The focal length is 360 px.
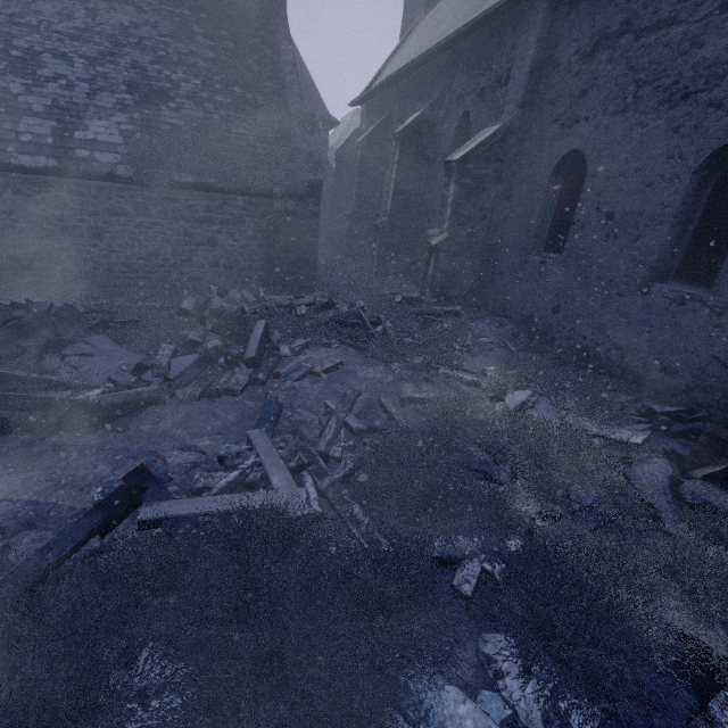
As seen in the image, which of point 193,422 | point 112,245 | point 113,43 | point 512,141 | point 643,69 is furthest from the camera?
point 113,43

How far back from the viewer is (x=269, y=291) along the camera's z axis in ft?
32.4

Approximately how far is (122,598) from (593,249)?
839 cm

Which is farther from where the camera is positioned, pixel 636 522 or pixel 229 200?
pixel 229 200

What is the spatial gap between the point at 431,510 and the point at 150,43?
14.0m

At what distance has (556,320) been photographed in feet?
25.5

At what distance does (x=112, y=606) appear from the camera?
2.33 meters

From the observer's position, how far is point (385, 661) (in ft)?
8.11

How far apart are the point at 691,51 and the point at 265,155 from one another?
8772 millimetres

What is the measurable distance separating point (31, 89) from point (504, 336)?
41.7 ft

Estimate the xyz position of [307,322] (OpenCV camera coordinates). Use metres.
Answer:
(-1.20, -0.88, 7.75)

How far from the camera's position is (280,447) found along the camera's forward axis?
14.2ft

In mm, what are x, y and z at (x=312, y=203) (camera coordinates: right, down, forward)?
(-1372, -4266, 9648)

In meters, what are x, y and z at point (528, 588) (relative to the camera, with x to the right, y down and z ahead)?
(1.28, 1.75, 2.84)

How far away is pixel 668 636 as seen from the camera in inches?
108

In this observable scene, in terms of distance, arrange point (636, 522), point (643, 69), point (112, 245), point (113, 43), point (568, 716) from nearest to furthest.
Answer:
point (568, 716)
point (636, 522)
point (643, 69)
point (112, 245)
point (113, 43)

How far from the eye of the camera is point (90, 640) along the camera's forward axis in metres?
2.37

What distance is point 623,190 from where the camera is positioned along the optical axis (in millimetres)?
6305

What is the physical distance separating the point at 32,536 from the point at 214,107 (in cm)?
1100

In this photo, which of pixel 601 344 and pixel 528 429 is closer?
pixel 528 429

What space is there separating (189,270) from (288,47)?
7972 millimetres

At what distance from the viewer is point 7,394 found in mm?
4371

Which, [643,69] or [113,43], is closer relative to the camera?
[643,69]
